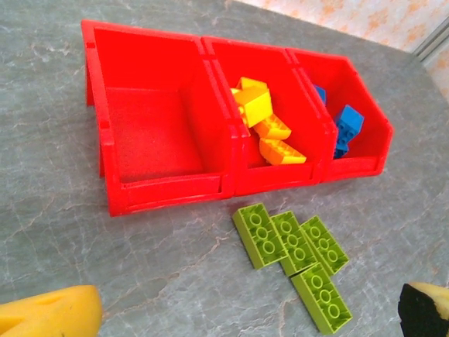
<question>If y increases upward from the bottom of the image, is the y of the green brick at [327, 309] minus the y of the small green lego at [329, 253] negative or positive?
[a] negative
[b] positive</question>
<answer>a</answer>
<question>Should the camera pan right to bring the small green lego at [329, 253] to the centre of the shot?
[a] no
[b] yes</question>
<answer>b</answer>
